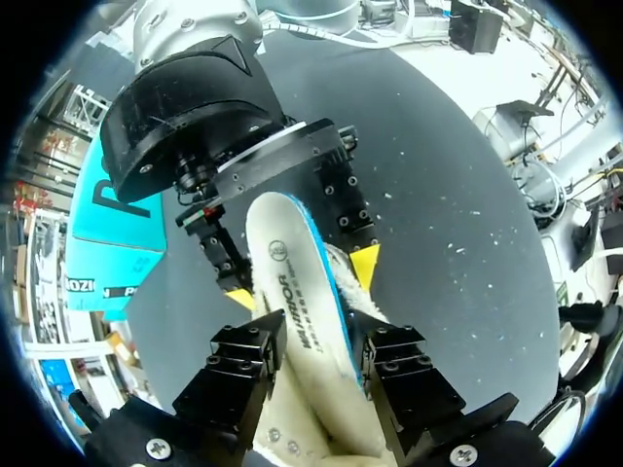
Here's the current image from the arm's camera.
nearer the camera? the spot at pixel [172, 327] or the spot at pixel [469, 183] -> The spot at pixel [469, 183]
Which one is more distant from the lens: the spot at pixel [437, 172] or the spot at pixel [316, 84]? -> The spot at pixel [316, 84]
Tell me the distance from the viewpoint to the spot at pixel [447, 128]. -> 6.0 inches
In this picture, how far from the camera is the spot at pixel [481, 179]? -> 5.5 inches
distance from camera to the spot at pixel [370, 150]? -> 6.8 inches
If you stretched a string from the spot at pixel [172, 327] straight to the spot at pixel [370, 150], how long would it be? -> 13.1 inches
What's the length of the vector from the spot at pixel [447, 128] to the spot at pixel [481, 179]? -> 2.4 inches
